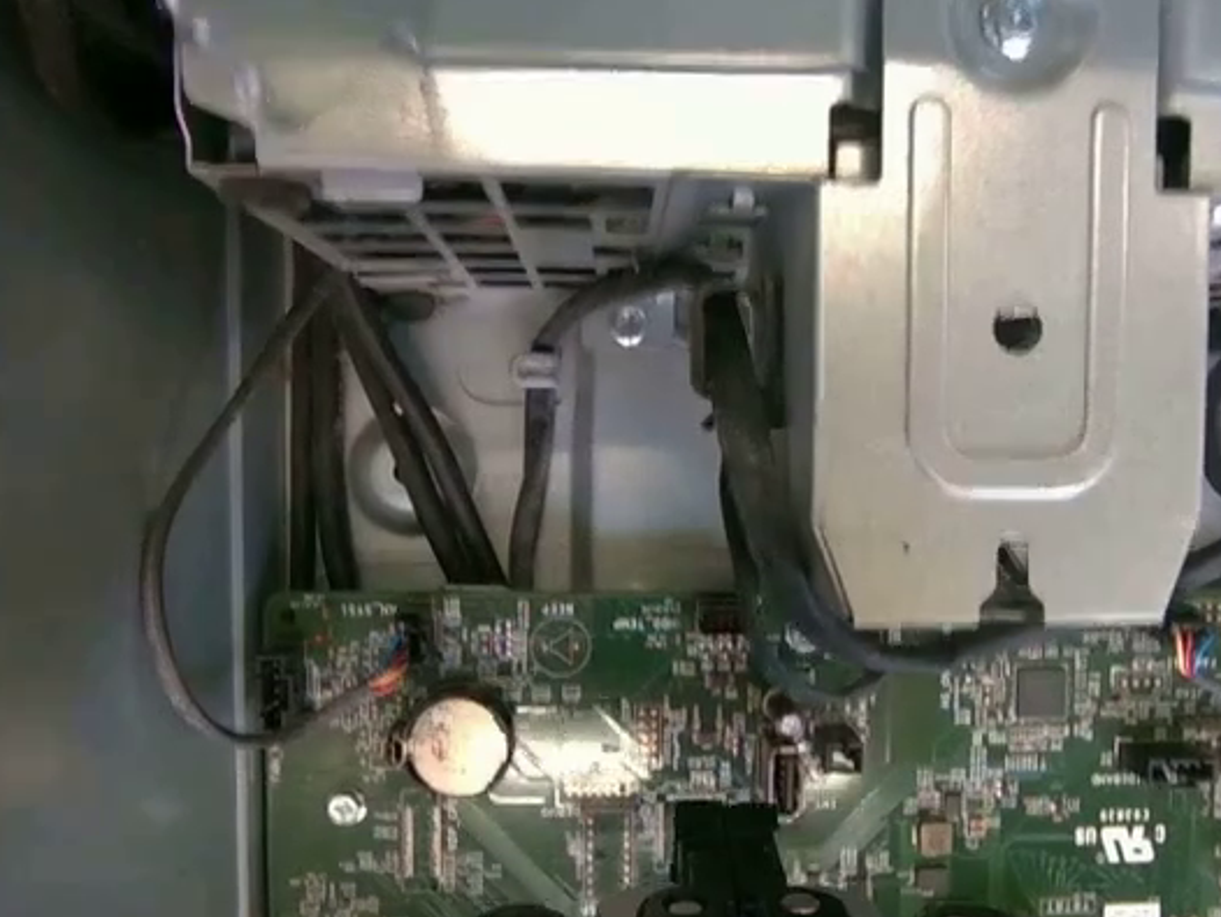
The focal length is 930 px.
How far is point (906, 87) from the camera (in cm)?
10.7
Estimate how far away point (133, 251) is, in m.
0.140
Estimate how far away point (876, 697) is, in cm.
19.5
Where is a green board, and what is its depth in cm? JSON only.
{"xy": [1003, 792], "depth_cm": 19.7}
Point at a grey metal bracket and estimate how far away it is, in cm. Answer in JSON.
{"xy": [1003, 347], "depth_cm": 10.9}
